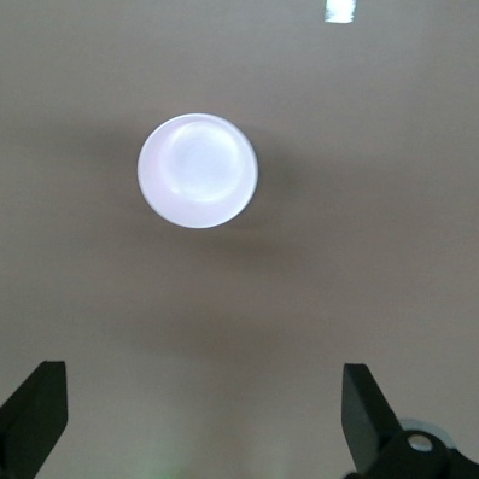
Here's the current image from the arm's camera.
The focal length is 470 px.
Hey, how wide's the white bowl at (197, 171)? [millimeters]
Looks like 128 mm.
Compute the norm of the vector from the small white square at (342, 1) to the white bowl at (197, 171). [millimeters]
Approximately 233 mm.
